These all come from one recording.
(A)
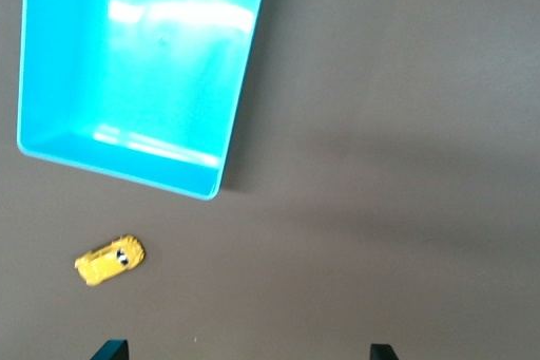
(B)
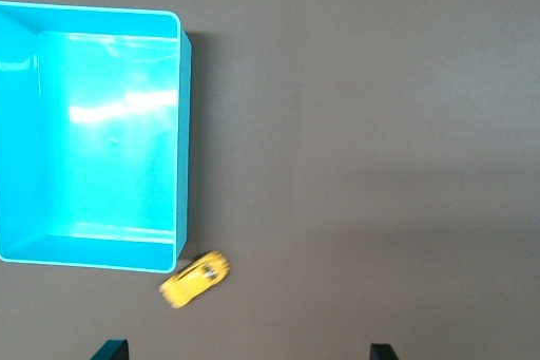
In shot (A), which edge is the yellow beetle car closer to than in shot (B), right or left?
left
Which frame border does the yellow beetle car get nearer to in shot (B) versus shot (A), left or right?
right
